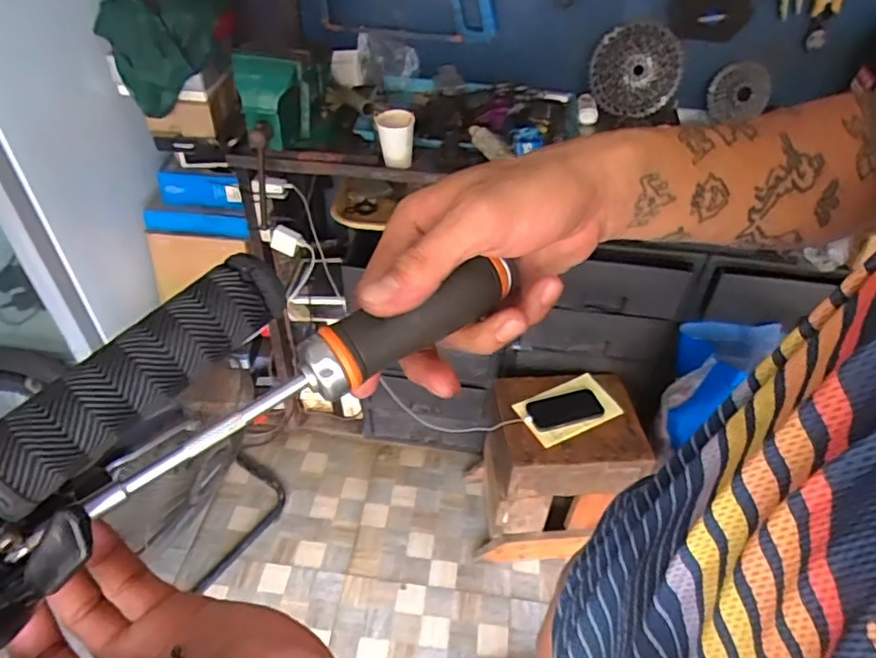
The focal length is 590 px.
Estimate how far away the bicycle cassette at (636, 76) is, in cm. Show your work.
Endpoints: (638, 21), (638, 118)
Physical size ≈ 21.0 cm
Size in the image = 118 − 21 = 97 px
Depth = focal length × physical size ÷ size in the image = 590 × 21.0 ÷ 97 = 127.7 cm
